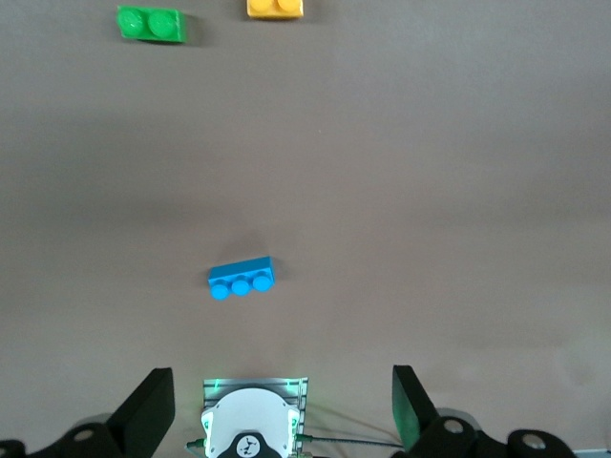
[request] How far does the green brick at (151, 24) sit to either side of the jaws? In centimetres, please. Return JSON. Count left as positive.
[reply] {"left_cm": 15.9}
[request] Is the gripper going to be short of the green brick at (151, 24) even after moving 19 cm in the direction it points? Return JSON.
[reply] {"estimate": true}
